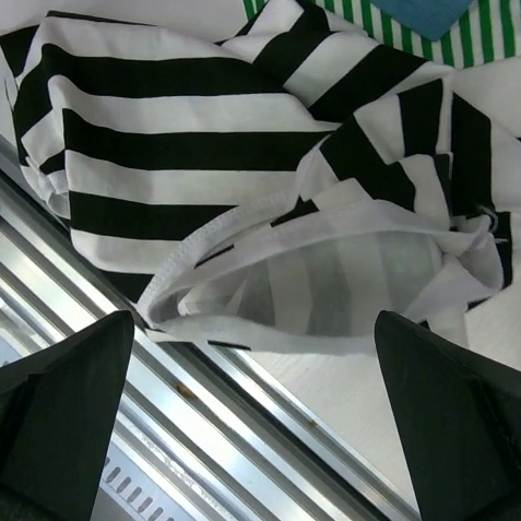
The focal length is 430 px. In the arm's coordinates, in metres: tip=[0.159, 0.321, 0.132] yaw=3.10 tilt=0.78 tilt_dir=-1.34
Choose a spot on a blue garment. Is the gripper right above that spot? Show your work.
Blue garment: pixel (431, 19)
Where the gripper would land: (284, 294)
Gap right in the picture ≈ 0.066 m
Gap up in the picture ≈ 0.136 m
Picture right, in the arm's axes = (cos(yaw), sin(yaw)) = (cos(3.10), sin(3.10)) = (-0.999, 0.042)
Picture up, in the arm's axes = (-sin(yaw), cos(yaw)) = (-0.042, -0.999)
Move = gap right × picture right + gap up × picture up = 0.066 × (-0.999, 0.042) + 0.136 × (-0.042, -0.999) = (-0.072, -0.133) m
New position = tip + move = (0.159, 0.321) + (-0.072, -0.133) = (0.087, 0.188) m
Length of the move = √((-0.072)² + (-0.133)²) = 0.151 m
Lined up (within 0.02 m)? 0.151 ≥ 0.02, so no
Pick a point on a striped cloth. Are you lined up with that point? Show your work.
Striped cloth: pixel (497, 30)
Where the gripper would land: (284, 294)
Gap right in the picture ≈ 0.098 m
Gap up in the picture ≈ 0.128 m
Picture right, in the arm's axes = (cos(yaw), sin(yaw)) = (cos(3.10), sin(3.10)) = (-0.999, 0.042)
Picture up, in the arm's axes = (-sin(yaw), cos(yaw)) = (-0.042, -0.999)
Move = gap right × picture right + gap up × picture up = 0.098 × (-0.999, 0.042) + 0.128 × (-0.042, -0.999) = (-0.103, -0.124) m
New position = tip + move = (0.159, 0.321) + (-0.103, -0.124) = (0.056, 0.197) m
Length of the move = √((-0.103)² + (-0.124)²) = 0.161 m
Lined up (within 0.02 m)? 0.161 ≥ 0.02, so no
